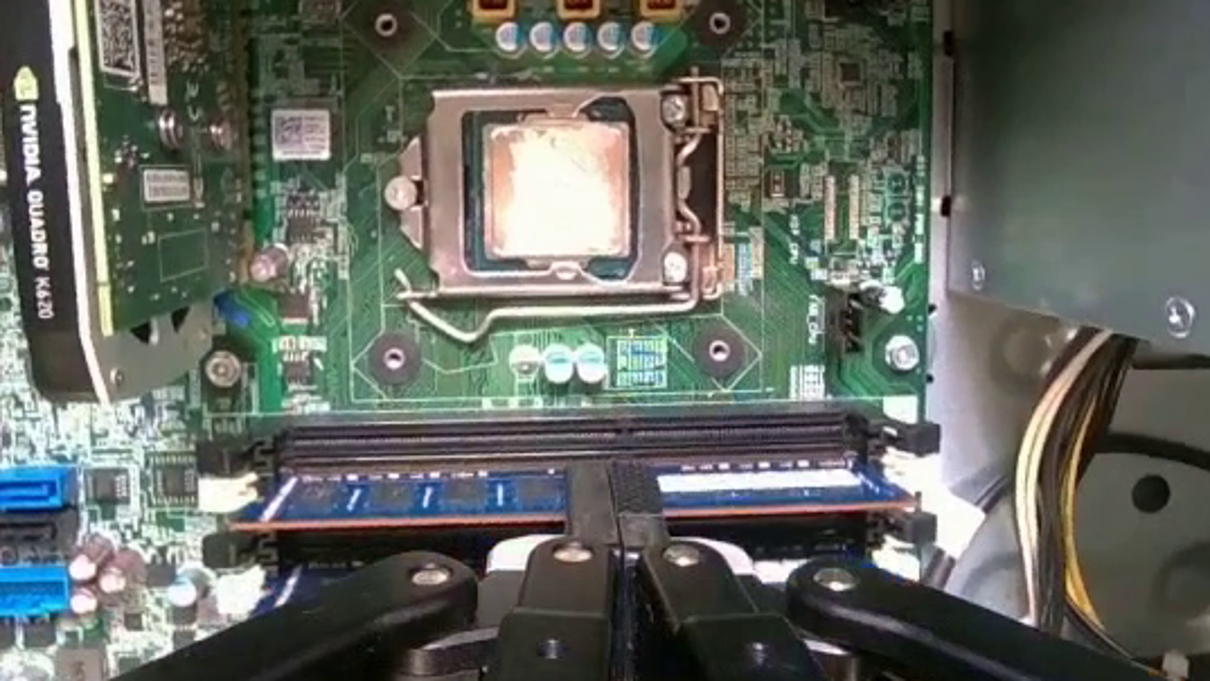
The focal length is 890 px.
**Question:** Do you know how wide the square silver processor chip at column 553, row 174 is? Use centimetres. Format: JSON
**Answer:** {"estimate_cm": 3.2}

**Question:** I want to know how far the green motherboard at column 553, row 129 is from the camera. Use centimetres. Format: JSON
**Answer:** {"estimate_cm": 19.7}

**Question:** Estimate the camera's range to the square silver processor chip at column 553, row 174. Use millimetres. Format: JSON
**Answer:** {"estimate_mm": 198}

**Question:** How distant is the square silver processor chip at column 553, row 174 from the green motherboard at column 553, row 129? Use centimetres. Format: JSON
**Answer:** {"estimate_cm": 1.0}

